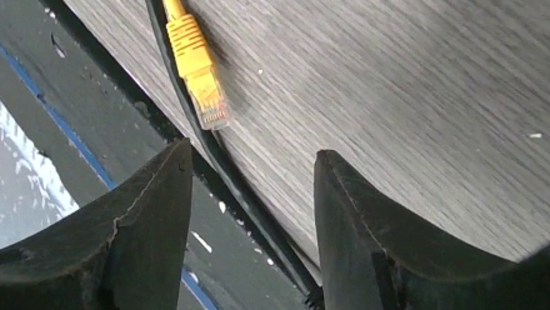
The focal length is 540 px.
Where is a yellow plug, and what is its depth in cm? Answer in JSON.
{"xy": [190, 49], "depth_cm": 20.2}
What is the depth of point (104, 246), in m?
0.077
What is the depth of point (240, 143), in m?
0.216
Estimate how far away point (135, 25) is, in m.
0.239
